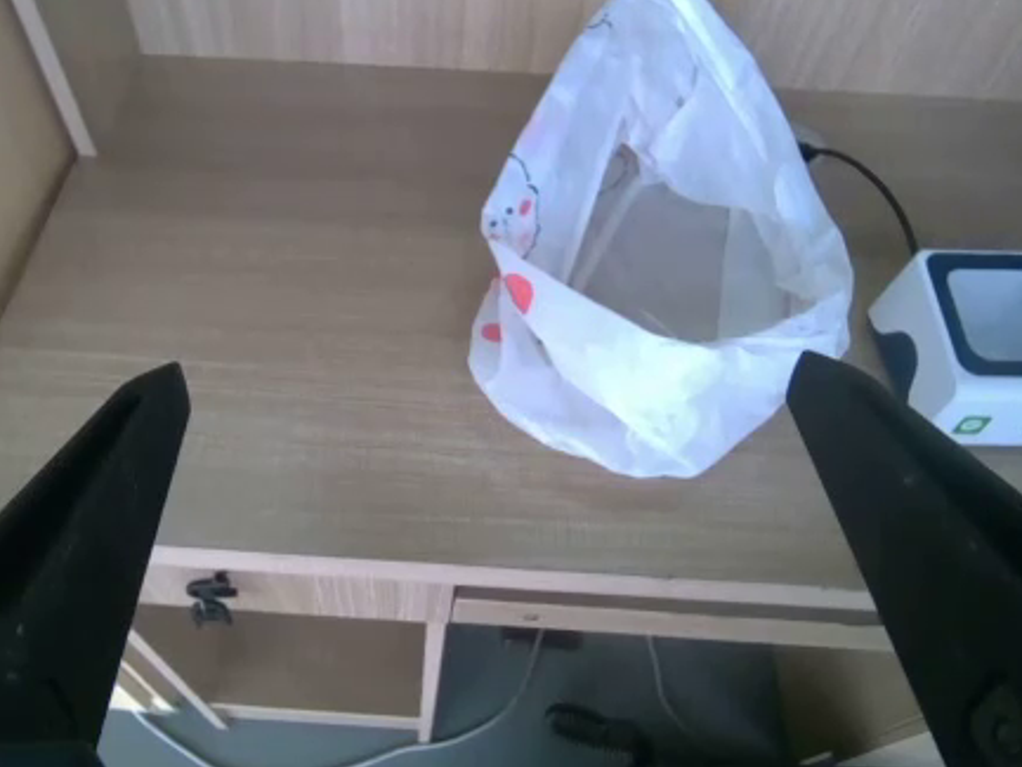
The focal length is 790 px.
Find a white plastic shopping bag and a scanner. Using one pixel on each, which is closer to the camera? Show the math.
White plastic shopping bag: at (662, 239), depth ≈ 57.0 cm
Scanner: at (992, 333), depth ≈ 46.0 cm
Depths: 46.0 < 57.0
Closer to the camera: scanner
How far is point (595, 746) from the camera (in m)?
1.03
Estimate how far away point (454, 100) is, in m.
0.67
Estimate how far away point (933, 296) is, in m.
0.47
